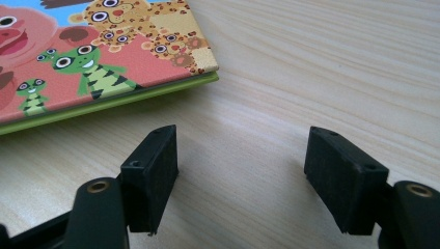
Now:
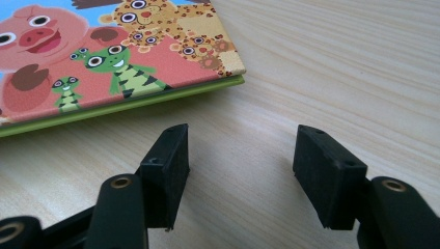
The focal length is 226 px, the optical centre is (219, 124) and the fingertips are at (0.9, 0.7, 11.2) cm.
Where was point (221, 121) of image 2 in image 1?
[198, 119]
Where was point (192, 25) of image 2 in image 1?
[165, 22]
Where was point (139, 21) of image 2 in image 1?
[111, 20]
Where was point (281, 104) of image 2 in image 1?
[259, 100]
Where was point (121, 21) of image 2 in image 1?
[92, 20]
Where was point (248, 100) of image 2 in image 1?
[225, 96]
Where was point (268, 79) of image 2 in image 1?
[246, 75]
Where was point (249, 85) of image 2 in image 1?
[227, 82]
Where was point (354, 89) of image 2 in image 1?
[333, 83]
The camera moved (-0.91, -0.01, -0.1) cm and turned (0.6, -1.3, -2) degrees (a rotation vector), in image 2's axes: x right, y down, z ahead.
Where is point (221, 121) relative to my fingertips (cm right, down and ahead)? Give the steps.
Same point in image 1: (198, 119)
Lens distortion: small
Without the rotation = (198, 119) rotated by (-0.6, 1.3, 2) degrees = (203, 121)
Shift in x = 203 − 221 = -18 px
Pixels from centre = 203 − 219 = -16 px
Depth = (focal length × move right − pixels from centre × move ahead) / shift = (226 × (-0.91) − (-16) × (-0.1)) / (-18) = (-205.66 − 1.6) / (-18) = -207.26 / (-18) = 11.5 cm
Right of the camera = (x − centre x) × depth / focal length = (221 − 219) × 11.5 / 226 = 0.1 cm
Down from the camera = (y − centre y) × depth / focal length = (121 − 124) × 11.5 / 226 = -0.2 cm
From the fingertips = (right, down, depth) − fingertips = (0.1, -0.2, 11.5) − (0.9, 0.7, 11.2) = (-0.8, -0.9, 0.3) cm
Between the fingers? maybe
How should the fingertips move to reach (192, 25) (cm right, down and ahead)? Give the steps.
Same point in image 1: (165, 22)
Lens distortion: small
Without the rotation = (165, 22) rotated by (-0.6, 1.3, 2) degrees = (174, 24)
Shift in x = 174 − 192 = -18 px
Pixels from centre = 174 − 219 = -45 px
Depth = (focal length × move right − pixels from centre × move ahead) / shift = (226 × (-0.91) − (-45) × (-0.1)) / (-18) = (-205.66 − 4.5) / (-18) = -210.16 / (-18) = 11.7 cm
Right of the camera = (x − centre x) × depth / focal length = (192 − 219) × 11.7 / 226 = -1.4 cm
Down from the camera = (y − centre y) × depth / focal length = (25 − 124) × 11.7 / 226 = -5.1 cm
From the fingertips = (right, down, depth) − fingertips = (-1.4, -5.1, 11.7) − (0.9, 0.7, 11.2) = (-2.3, -5.8, 0.5) cm
Between the fingers? no
